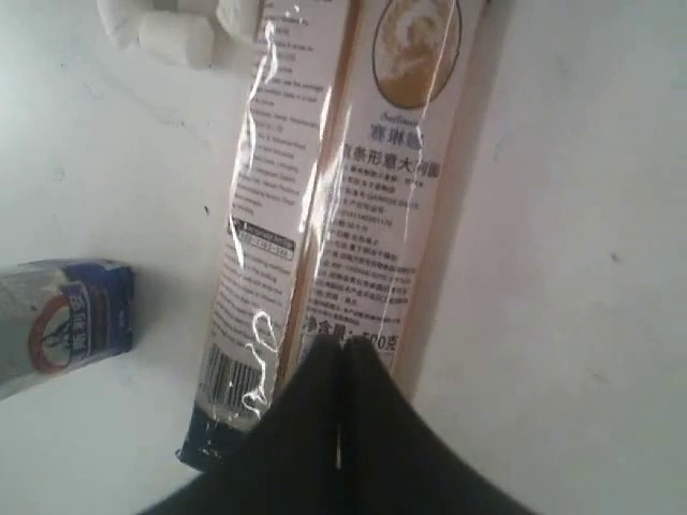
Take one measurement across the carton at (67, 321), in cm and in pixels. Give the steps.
Physical size ≈ 5.3 cm
Endpoints: (67, 260), (67, 371)
Size in the image = 371 - 260 = 111 px
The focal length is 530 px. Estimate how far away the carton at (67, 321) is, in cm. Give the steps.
Depth = focal length · physical size / size in the image = 530 · 5.3 / 111 = 25.3 cm
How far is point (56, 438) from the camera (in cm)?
31.4
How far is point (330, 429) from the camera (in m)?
0.083
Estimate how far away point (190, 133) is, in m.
0.260
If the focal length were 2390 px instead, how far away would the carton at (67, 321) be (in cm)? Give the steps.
Depth = focal length · physical size / size in the image = 2390 · 5.3 / 111 = 114.1 cm
